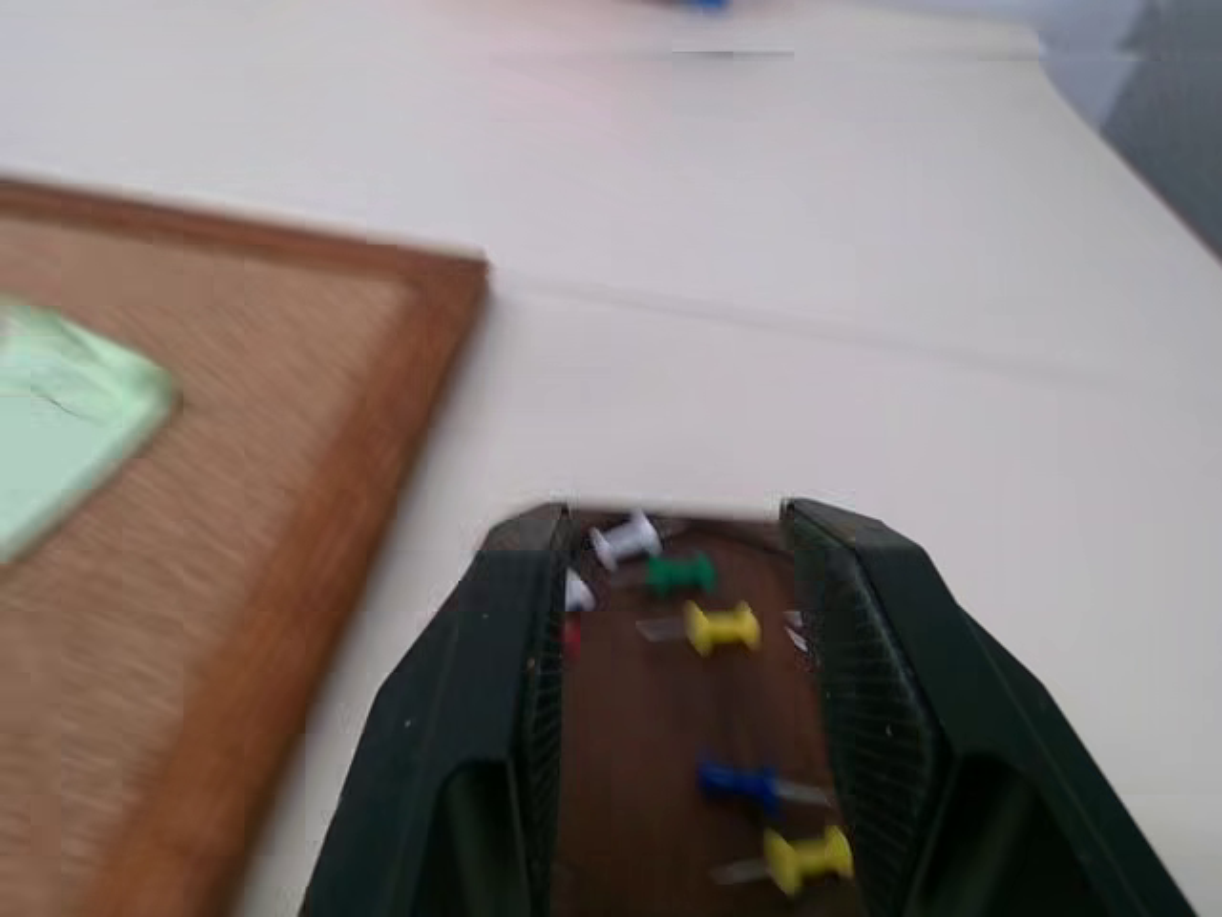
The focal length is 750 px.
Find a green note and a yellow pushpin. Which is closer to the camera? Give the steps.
Green note: at (83, 400), depth ~ 17.0 cm
Yellow pushpin: at (707, 629), depth ~ 14.9 cm
Compare the depths: 14.9 < 17.0
Answer: yellow pushpin
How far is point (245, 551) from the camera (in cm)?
14.9
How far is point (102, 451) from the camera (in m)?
0.16
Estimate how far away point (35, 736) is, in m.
0.12
